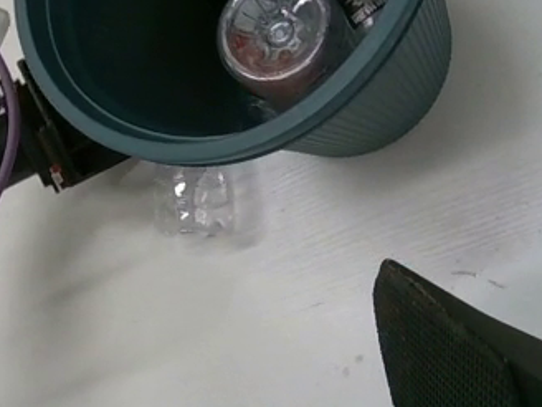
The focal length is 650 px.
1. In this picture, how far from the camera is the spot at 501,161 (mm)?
479 mm
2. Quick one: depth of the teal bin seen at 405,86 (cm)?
38 cm
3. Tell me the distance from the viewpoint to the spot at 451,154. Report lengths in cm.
49 cm
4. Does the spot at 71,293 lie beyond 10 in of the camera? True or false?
True
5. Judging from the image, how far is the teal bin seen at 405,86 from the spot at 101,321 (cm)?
37 cm
